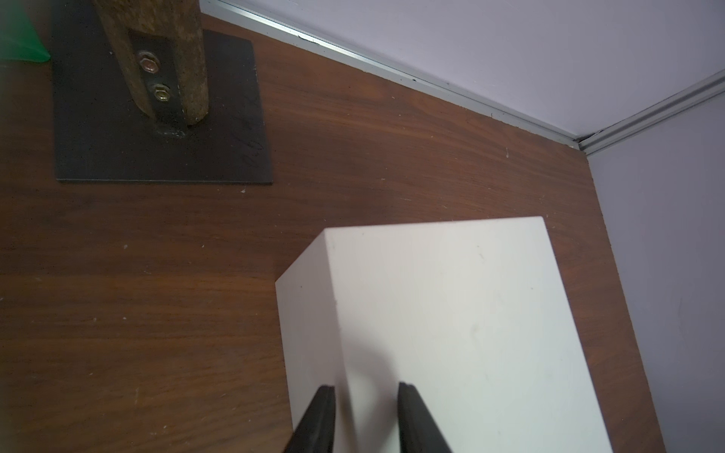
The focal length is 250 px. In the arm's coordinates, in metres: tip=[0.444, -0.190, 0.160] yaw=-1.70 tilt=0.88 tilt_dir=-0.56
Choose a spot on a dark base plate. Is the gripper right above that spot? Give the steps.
Dark base plate: pixel (109, 147)
Where the gripper would land: (362, 385)
Gap right in the image ≈ -0.144 m
Gap up in the image ≈ 0.141 m
Image right, in the arm's axes = (cos(yaw), sin(yaw)) = (cos(-1.70), sin(-1.70)) = (-0.129, -0.992)
Image up, in the arm's axes = (-sin(yaw), cos(yaw)) = (0.992, -0.129)
Move = gap right × image right + gap up × image up = -0.144 × (-0.129, -0.992) + 0.141 × (0.992, -0.129) = (0.158, 0.125) m
New position = tip + move = (0.444, -0.190) + (0.158, 0.125) = (0.602, -0.065) m
Distance to move = √(0.158² + 0.125²) = 0.201 m
Lined up (within 0.02 m)? 0.201 ≥ 0.02, so no
